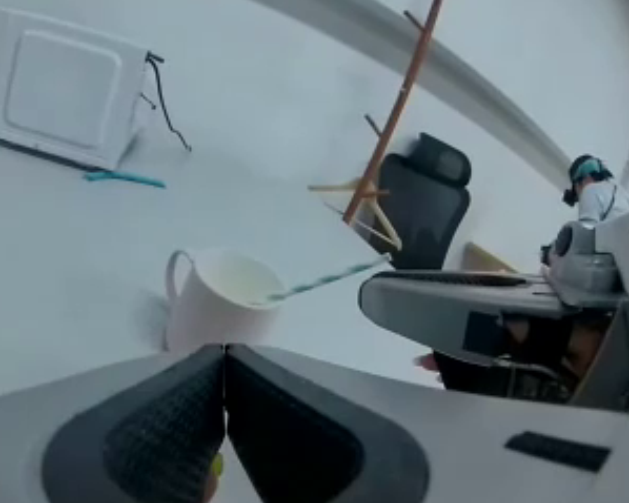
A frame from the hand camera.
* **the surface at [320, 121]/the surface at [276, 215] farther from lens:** The surface at [320, 121].
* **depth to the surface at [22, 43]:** 29.7 cm.
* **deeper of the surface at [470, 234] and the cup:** The surface at [470, 234].
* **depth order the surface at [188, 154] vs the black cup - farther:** Not in view.
